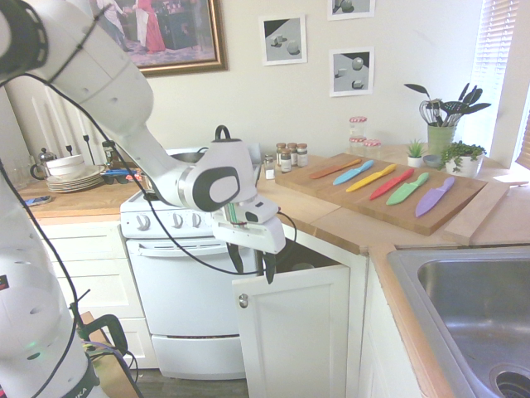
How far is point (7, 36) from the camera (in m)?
0.333
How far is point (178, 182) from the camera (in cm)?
63.6
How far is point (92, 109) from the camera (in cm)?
46.6
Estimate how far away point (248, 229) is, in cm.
73.8
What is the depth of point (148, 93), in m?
0.500
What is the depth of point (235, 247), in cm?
80.8
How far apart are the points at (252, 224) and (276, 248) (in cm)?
7.3
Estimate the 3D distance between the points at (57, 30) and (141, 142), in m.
0.234
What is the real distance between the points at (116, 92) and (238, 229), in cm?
40.2
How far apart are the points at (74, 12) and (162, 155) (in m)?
0.290
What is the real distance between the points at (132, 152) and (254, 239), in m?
0.312
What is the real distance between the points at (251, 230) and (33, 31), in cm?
50.5
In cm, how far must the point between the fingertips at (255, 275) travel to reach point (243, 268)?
4.2
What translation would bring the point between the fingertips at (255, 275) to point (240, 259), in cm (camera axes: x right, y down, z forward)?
-3.8, -4.0, 1.0
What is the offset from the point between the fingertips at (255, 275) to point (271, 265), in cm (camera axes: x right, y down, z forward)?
3.9, -3.4, -4.4
